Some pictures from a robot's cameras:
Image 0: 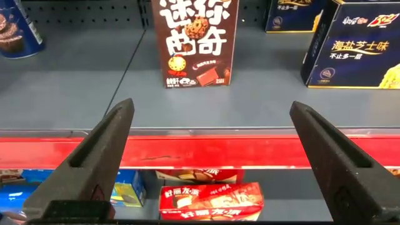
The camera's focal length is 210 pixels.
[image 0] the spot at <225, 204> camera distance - 47 cm
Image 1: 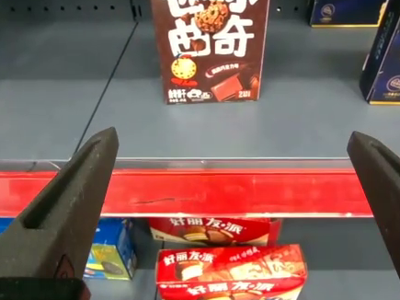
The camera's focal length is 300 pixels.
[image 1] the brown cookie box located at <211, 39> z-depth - 25 cm
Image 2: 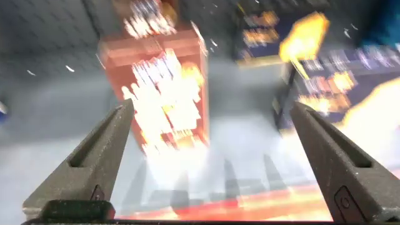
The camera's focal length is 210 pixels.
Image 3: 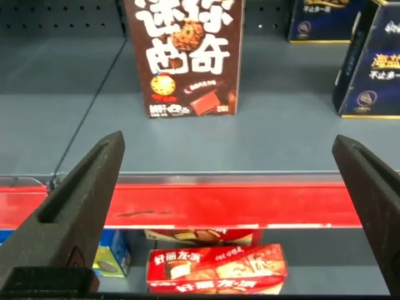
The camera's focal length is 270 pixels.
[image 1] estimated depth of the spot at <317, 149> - 24 cm
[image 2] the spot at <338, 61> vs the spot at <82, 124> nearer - the spot at <338, 61>
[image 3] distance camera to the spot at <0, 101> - 32 cm
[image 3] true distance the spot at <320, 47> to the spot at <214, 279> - 41 cm
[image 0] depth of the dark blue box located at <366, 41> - 23 cm
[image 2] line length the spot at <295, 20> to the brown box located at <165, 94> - 31 cm
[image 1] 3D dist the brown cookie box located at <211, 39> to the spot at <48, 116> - 17 cm
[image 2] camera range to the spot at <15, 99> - 38 cm
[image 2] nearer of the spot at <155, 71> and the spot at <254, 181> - the spot at <155, 71>
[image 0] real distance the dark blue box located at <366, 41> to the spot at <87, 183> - 30 cm
